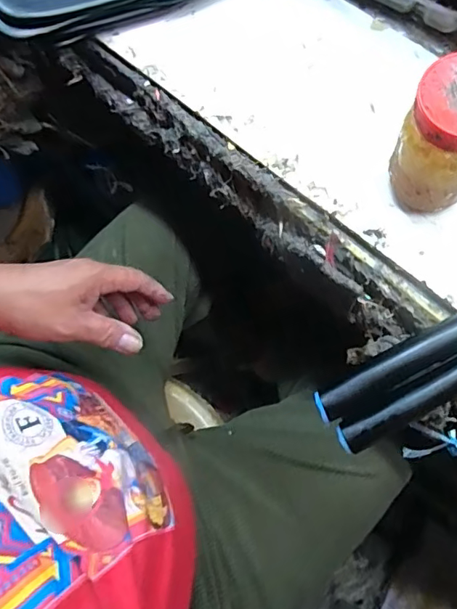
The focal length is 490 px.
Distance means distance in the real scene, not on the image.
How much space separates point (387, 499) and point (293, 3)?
52.7 cm

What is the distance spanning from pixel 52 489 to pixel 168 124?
31.7 cm

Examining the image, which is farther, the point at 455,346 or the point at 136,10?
the point at 136,10

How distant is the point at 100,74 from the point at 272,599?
1.781 feet

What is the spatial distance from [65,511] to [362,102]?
396mm

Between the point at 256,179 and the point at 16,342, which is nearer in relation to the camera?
the point at 256,179

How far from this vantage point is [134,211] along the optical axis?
0.658 metres

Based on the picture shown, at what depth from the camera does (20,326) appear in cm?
42.1

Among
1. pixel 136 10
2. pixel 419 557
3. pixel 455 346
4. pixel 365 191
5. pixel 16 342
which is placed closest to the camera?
pixel 455 346

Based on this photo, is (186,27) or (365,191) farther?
(186,27)

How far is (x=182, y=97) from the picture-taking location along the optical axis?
44.8cm

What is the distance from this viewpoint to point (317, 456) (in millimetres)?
532

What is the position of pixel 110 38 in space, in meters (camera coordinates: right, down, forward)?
(-0.118, -0.275, 0.475)

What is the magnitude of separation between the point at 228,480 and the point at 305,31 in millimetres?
462

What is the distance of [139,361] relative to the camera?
0.614 metres

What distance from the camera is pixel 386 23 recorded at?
443 mm

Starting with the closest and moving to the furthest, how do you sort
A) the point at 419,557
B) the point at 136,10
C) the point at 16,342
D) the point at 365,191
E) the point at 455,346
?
the point at 455,346 < the point at 365,191 < the point at 136,10 < the point at 16,342 < the point at 419,557

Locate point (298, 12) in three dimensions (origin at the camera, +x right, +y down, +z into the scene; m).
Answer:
(0.072, -0.302, 0.447)

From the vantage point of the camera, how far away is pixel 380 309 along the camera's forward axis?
16.25 inches

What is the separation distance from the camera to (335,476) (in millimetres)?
523

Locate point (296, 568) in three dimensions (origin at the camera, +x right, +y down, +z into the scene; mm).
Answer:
(70, 237, 501)

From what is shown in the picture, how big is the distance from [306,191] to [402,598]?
0.777m

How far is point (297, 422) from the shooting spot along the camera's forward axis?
0.569 metres
